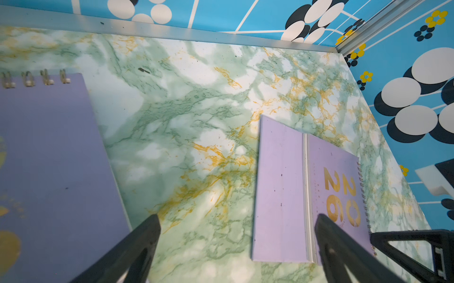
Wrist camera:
Q1. If the gripper moves 8 cm in the direction it points, is it still short of the lilac card-covered calendar at (x=309, y=181), or not? Reply YES or NO.
A1. YES.

Q2. The lilac card-covered calendar at (x=309, y=181), relative to the gripper: left side or right side?
A2. right

